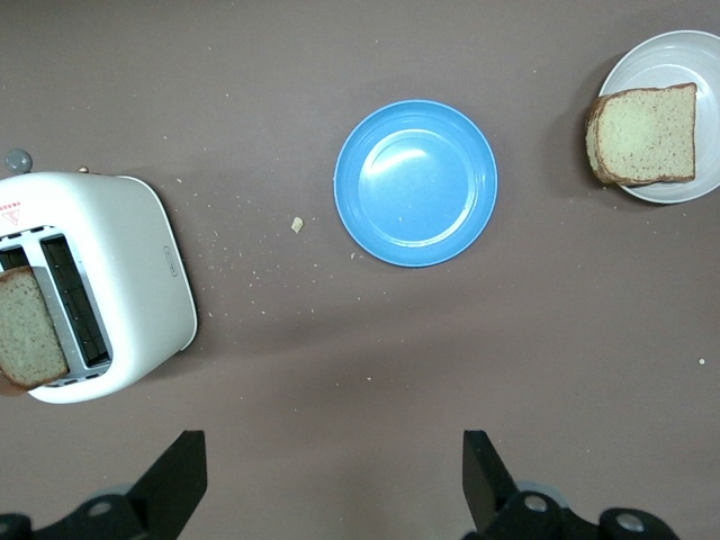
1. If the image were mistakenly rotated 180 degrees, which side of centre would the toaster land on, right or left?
Right.
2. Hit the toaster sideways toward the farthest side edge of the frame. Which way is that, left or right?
Right.
